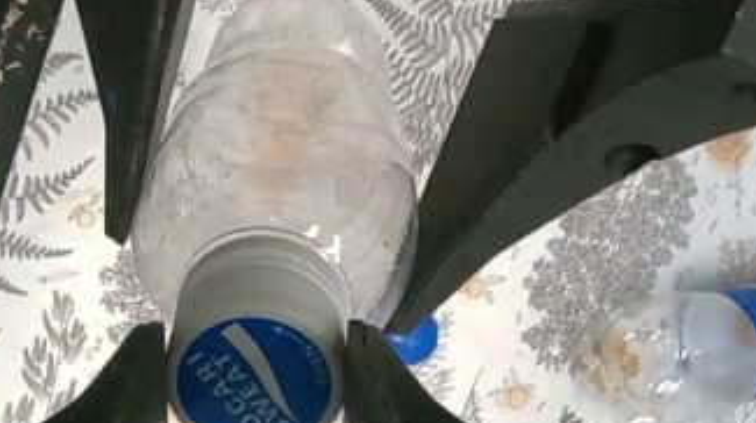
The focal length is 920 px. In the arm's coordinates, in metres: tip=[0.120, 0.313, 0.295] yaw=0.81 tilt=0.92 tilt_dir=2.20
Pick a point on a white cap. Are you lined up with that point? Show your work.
White cap: pixel (261, 303)
Where the gripper would land, going straight down: (262, 343)
Offset right in the picture ≈ -0.002 m
Offset up in the picture ≈ 0.008 m
Picture right, in the arm's axes = (cos(yaw), sin(yaw)) = (cos(0.81), sin(0.81)) = (0.689, 0.724)
Picture up, in the arm's axes = (-sin(yaw), cos(yaw)) = (-0.724, 0.689)
Move = offset right * picture right + offset up * picture up = -0.002 * (0.689, 0.724) + 0.008 * (-0.724, 0.689) = (-0.007, 0.004) m
Goal = tip + move = (0.120, 0.313) + (-0.007, 0.004) = (0.113, 0.317) m
Length of the move = sqrt((-0.007)^2 + 0.004^2) = 0.008 m
Lined up (within 0.02 m)? 0.008 < 0.02, so yes
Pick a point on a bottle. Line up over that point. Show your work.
Bottle: pixel (680, 356)
Where the gripper would land, going straight down: (262, 343)
Offset right in the picture ≈ 0.278 m
Offset up in the picture ≈ -0.039 m
Picture right, in the arm's axes = (cos(yaw), sin(yaw)) = (cos(0.81), sin(0.81)) = (0.689, 0.724)
Picture up, in the arm's axes = (-sin(yaw), cos(yaw)) = (-0.724, 0.689)
Move = offset right * picture right + offset up * picture up = 0.278 * (0.689, 0.724) + (-0.039) * (-0.724, 0.689) = (0.220, 0.174) m
Goal = tip + move = (0.120, 0.313) + (0.220, 0.174) = (0.340, 0.487) m
Length of the move = sqrt(0.220^2 + 0.174^2) = 0.280 m
Lined up to begin with (within 0.02 m)? 0.280 >= 0.02, so no
